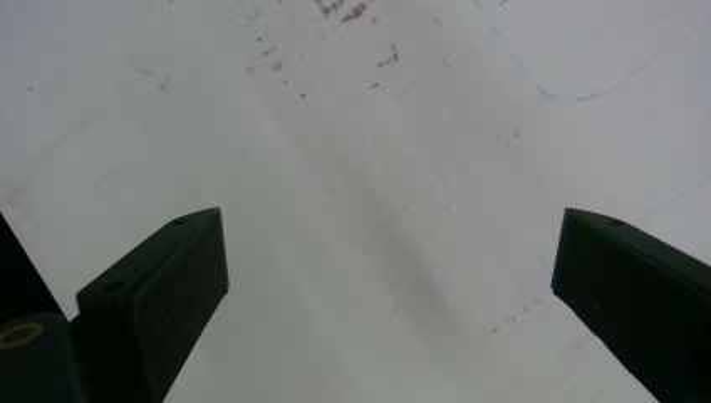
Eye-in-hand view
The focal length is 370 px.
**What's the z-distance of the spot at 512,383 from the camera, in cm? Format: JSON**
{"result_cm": 21}

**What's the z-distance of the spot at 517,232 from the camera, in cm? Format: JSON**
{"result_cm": 21}

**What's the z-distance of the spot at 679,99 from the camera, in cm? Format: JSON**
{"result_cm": 21}

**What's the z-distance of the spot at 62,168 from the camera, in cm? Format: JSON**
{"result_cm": 21}

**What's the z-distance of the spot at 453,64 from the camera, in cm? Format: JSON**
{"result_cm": 21}

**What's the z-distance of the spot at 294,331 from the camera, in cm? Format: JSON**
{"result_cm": 21}

